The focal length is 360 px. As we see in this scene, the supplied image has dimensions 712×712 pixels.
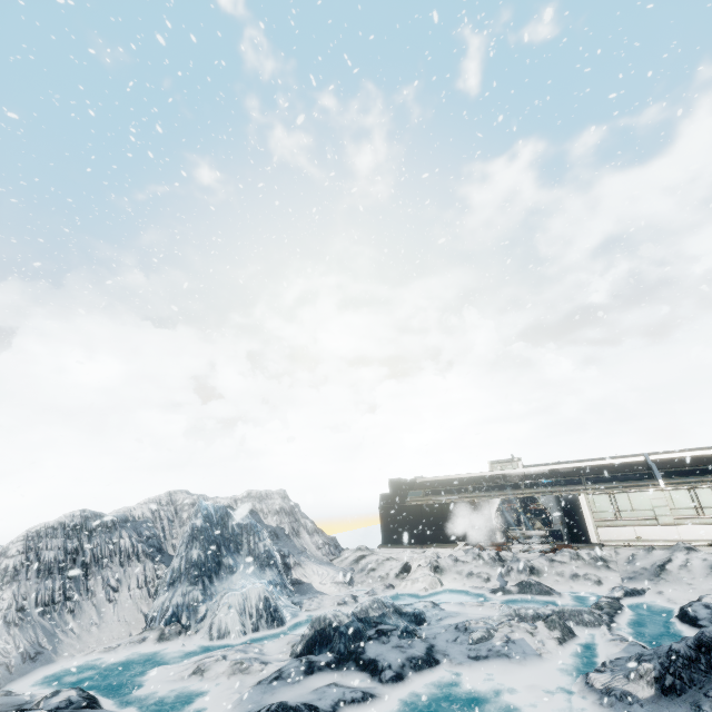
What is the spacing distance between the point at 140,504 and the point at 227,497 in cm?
570

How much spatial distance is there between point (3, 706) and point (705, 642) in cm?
1761

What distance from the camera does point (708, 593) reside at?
549 inches

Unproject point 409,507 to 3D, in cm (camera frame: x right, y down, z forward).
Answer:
(408, 1148, 2692)

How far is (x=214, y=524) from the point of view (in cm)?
2111

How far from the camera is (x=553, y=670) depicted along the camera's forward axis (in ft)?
32.2

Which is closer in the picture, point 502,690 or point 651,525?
point 502,690

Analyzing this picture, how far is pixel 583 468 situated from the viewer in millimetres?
23844

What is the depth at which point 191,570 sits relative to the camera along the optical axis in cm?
1764

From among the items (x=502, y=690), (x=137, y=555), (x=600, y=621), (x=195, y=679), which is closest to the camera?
(x=502, y=690)

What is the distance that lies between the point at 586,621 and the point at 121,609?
754 inches

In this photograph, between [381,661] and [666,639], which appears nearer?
[381,661]

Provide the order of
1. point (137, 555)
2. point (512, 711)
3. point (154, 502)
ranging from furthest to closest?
1. point (154, 502)
2. point (137, 555)
3. point (512, 711)

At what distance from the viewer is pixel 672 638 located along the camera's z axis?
11.4 meters

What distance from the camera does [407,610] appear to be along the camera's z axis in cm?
1394

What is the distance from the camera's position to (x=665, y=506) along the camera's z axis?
63.2ft

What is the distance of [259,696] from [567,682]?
8.11 m

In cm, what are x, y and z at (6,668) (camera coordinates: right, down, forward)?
(-1164, 1038, 1184)

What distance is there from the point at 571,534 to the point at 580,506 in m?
1.73

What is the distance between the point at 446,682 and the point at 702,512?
699 inches

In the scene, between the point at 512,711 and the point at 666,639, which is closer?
the point at 512,711

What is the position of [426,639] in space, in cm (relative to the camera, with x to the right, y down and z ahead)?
(234, 939, 1180)

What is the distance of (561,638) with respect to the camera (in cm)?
1122
